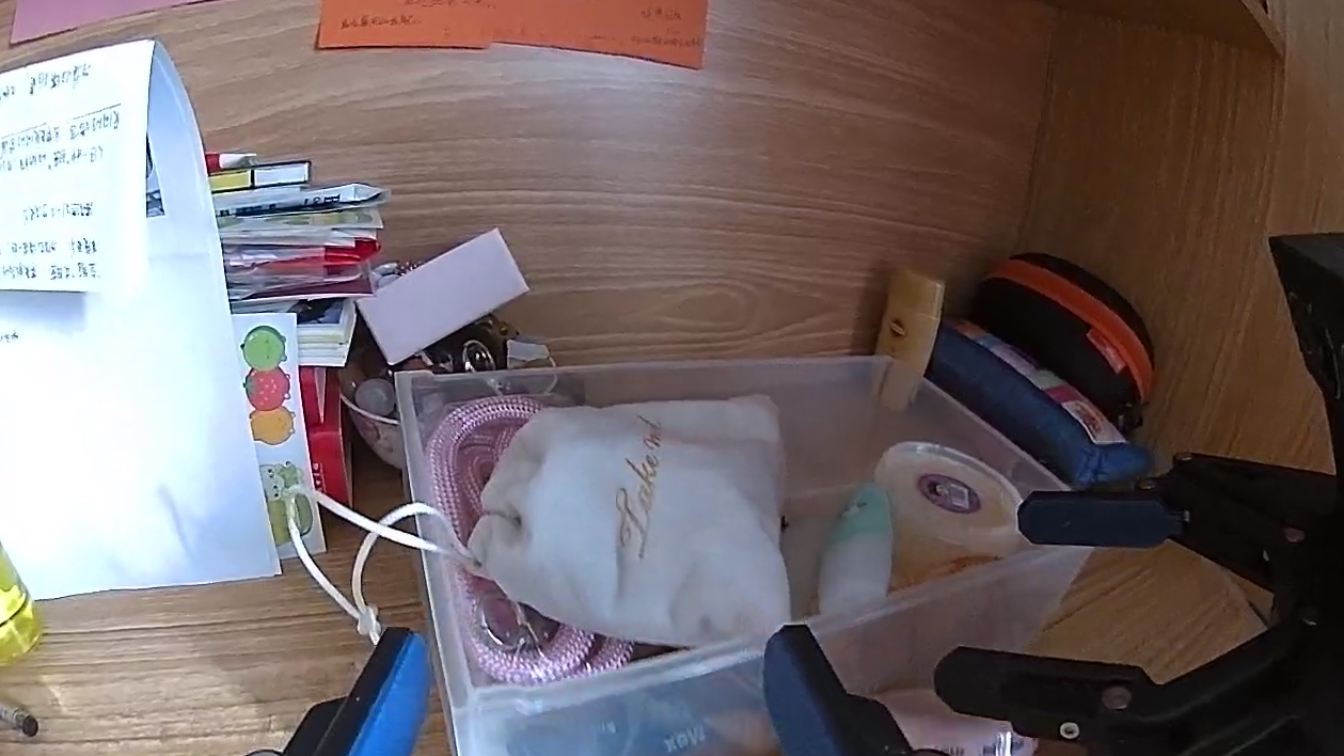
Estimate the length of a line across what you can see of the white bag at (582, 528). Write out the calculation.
Physical span: about 8.9 cm
Endpoints: (472, 534), (779, 518)
Span in the image = sqrt((779 - 472)^2 + (534 - 518)^2) = 307 px
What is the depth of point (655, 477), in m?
0.176
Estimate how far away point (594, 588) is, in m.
0.171
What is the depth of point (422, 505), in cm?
17.5
